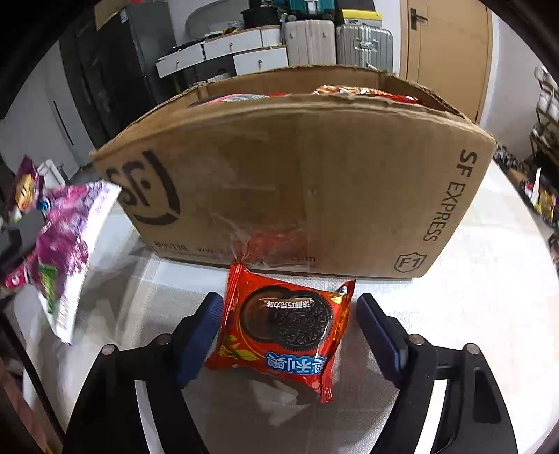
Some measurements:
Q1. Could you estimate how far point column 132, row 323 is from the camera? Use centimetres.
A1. The camera is 14.1 centimetres from point column 132, row 323.

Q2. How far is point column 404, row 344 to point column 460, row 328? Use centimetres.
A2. About 7.3 centimetres, straight-line.

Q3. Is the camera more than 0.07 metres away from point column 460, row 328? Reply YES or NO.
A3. YES.

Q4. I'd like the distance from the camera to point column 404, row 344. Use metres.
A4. Depth: 0.066 metres.

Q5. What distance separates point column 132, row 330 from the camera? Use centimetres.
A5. 13.8 centimetres or so.

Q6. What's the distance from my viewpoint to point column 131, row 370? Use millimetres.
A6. 56 millimetres.

